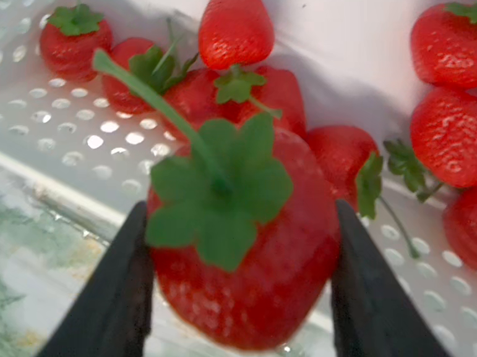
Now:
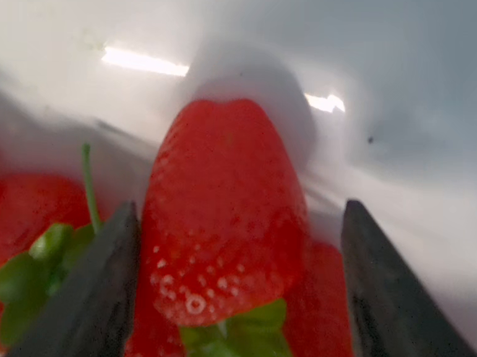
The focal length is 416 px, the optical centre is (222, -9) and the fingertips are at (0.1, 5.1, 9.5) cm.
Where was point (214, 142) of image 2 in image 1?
out of view
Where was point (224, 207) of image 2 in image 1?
[240, 21]
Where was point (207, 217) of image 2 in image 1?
[232, 24]
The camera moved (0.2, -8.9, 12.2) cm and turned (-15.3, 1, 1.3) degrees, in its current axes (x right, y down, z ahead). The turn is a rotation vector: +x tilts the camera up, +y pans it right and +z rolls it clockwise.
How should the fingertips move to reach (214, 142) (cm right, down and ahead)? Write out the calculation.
In image 1: out of view, so can't triangulate
Depth ~ 9.4 cm
Right of the camera ~ -0.2 cm
Down from the camera ~ 3.2 cm
Offset = (right, down, depth) - fingertips = (-0.2, 3.2, 9.4) - (0.1, 5.1, 9.5) = (-0.3, -1.9, -0.1) cm
Would the fingertips close on that exact spot? maybe
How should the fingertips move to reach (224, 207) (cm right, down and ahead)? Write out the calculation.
In image 1: (240, 21)
Lens distortion: small
Corrected for the turn = (240, 21) rotated by (15.3, -1, -1.3) degrees = (232, -92)
Parallax in y = -92 - 207 = -299 px
Pixels from centre = -92 - (-9) = -83 px
Depth = (focal length * move down - pixels from centre * move ahead) / parallax = (416 * (-8.9) - (-83) * 12.2) / (-299) = (-3702.4 - (-1012.6)) / (-299) = -2689.8 / (-299) = 9.0 cm
Right of the camera ~ 0.0 cm
Down from the camera ~ 4.4 cm
Offset = (right, down, depth) - fingertips = (0.0, 4.4, 9.0) - (0.1, 5.1, 9.5) = (-0.1, -0.7, -0.5) cm
Would the fingertips close on that exact spot? yes
